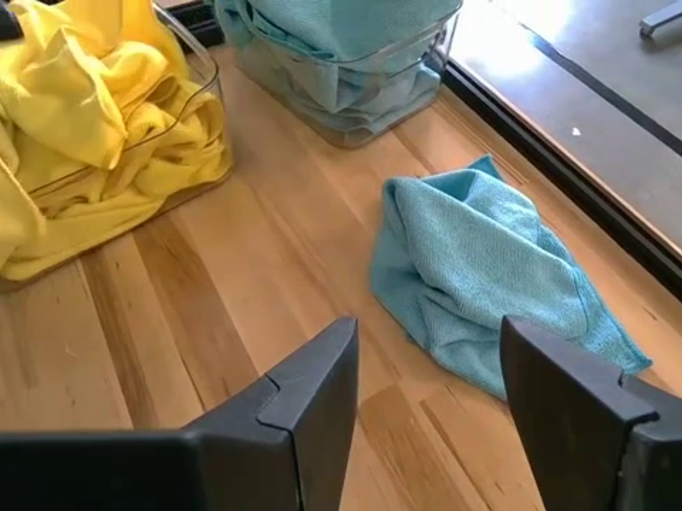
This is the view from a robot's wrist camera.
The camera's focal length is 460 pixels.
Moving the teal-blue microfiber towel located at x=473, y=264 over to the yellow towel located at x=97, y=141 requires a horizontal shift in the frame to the left.
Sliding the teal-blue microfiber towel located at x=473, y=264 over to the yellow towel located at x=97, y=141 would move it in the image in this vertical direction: up.
